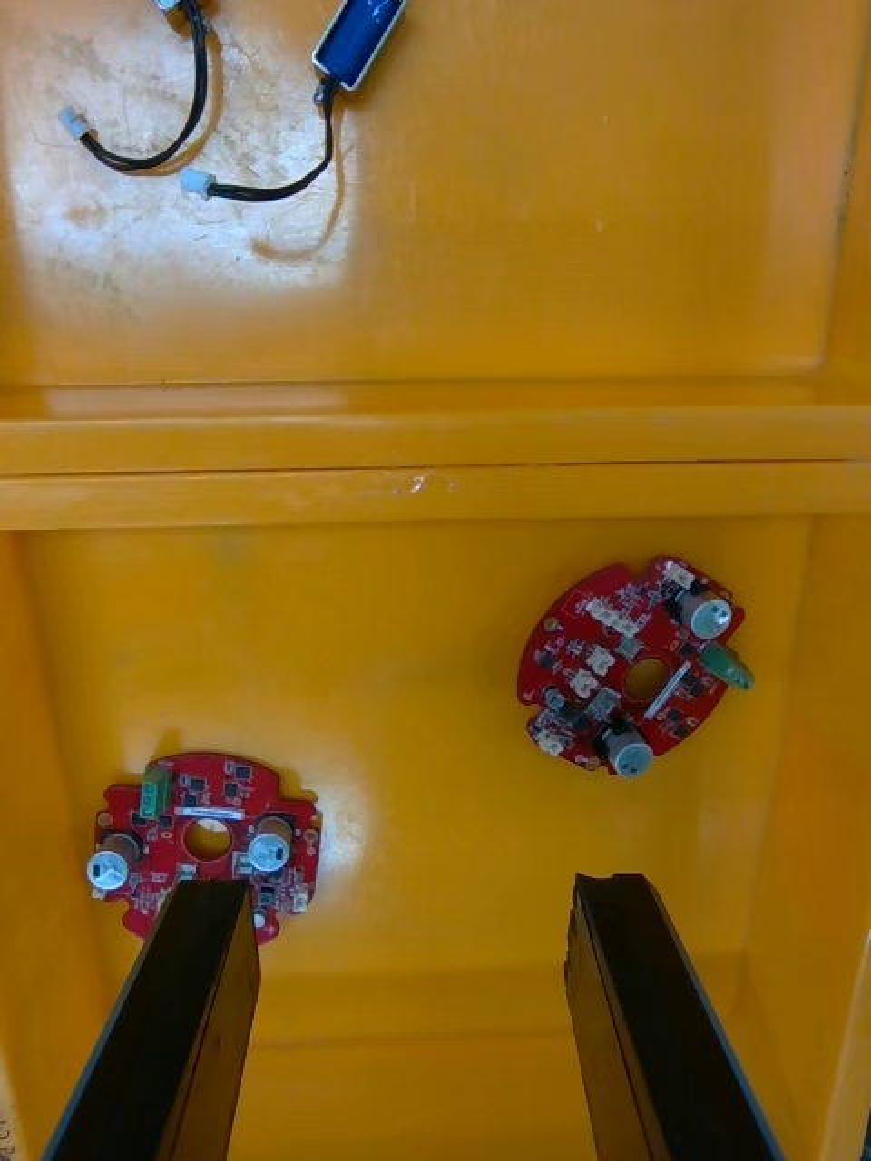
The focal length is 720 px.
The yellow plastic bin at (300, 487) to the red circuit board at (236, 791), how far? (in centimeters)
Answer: 15.5
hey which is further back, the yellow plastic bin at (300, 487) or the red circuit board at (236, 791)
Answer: red circuit board
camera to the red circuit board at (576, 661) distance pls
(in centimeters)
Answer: 26.9
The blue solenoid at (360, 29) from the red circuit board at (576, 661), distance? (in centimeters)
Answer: 21.7
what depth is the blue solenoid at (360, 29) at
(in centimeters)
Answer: 20.7
